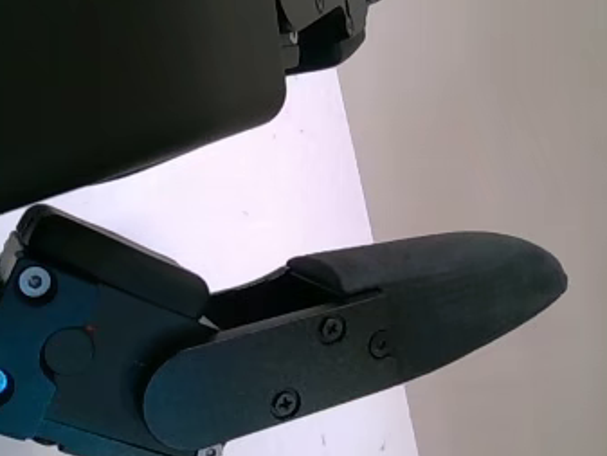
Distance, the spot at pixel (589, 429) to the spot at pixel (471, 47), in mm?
287mm

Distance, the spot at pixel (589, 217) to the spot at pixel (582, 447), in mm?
182mm

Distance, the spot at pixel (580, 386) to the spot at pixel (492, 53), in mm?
242mm

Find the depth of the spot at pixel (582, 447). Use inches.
20.9in

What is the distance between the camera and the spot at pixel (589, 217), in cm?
46.9cm

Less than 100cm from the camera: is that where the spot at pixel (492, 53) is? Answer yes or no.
Yes

